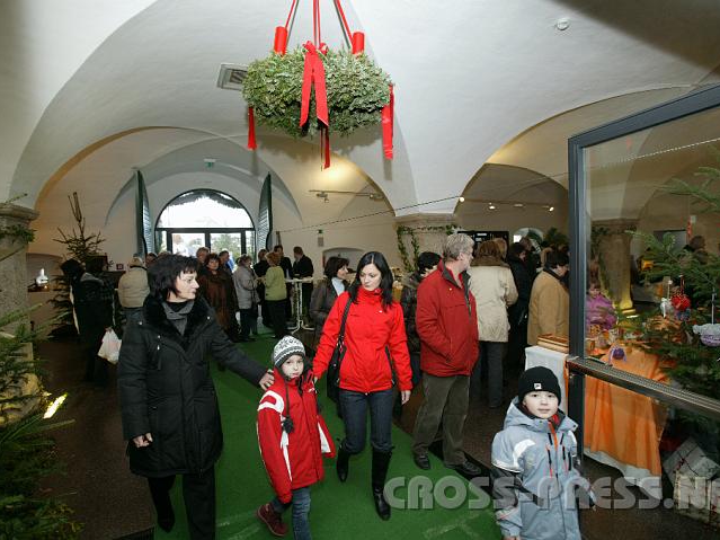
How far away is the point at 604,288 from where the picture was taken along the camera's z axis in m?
2.65

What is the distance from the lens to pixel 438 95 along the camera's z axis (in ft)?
17.9

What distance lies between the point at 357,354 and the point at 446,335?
697 mm

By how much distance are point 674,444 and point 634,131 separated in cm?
187

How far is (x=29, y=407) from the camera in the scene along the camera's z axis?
4.44 m

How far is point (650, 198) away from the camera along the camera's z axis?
2557mm

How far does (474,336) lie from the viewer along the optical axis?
301cm

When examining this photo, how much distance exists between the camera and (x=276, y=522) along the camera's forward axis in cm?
250

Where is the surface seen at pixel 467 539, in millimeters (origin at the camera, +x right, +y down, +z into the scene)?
(641, 1608, 2457)

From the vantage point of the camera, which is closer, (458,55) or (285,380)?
(285,380)

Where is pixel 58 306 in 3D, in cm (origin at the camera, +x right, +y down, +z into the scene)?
(-632, 75, 872)

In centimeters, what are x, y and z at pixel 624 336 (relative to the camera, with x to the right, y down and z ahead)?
(182, 46, 281)

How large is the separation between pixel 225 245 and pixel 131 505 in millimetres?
11872

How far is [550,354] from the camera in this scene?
3352 mm

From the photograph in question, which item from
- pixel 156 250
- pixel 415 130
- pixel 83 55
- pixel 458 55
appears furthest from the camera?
pixel 156 250

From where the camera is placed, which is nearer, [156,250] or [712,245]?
[712,245]

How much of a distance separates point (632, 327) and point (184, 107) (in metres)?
6.52

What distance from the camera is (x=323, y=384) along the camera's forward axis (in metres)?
5.15

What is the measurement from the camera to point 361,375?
257cm

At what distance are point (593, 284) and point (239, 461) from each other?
297 cm

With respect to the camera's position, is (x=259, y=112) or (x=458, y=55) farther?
(x=458, y=55)

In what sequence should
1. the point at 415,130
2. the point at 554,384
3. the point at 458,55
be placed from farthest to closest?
1. the point at 415,130
2. the point at 458,55
3. the point at 554,384

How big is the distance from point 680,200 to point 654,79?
4.25 meters
